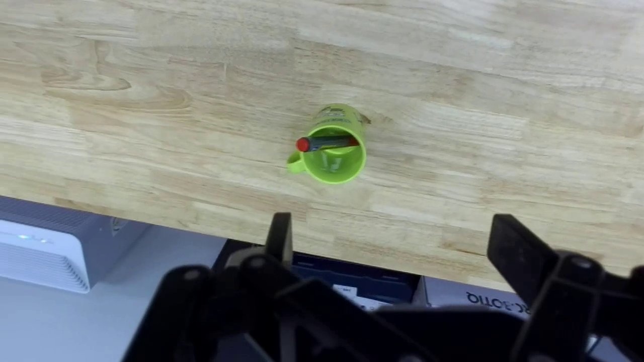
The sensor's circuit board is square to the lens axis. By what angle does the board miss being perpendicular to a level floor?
approximately 60°

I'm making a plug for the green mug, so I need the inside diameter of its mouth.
approximately 79 millimetres

